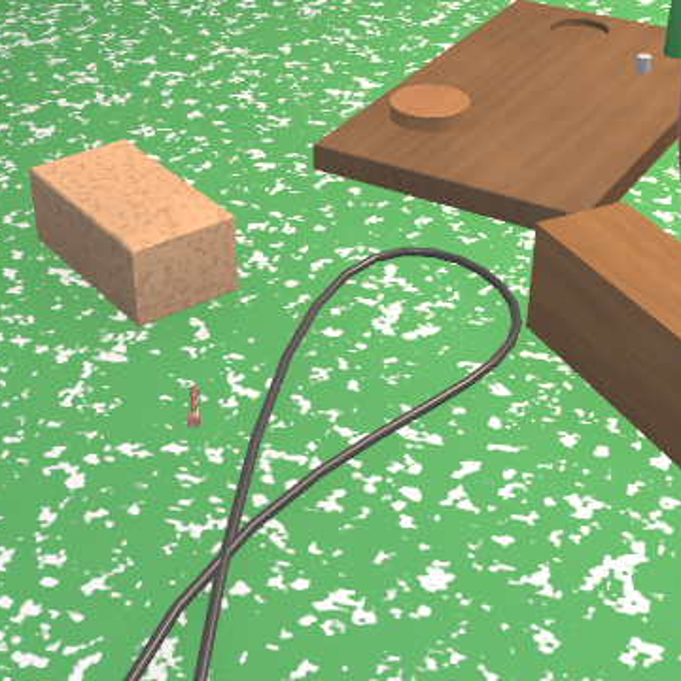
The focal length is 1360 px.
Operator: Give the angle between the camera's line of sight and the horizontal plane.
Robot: 34°
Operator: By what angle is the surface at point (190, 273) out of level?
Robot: 90°
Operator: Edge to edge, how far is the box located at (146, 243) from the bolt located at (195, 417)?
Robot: 4.3 cm
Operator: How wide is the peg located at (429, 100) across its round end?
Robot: 3.3 cm
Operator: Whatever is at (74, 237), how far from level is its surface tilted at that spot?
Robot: 90°
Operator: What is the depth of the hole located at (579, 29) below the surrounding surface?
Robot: 0.3 cm
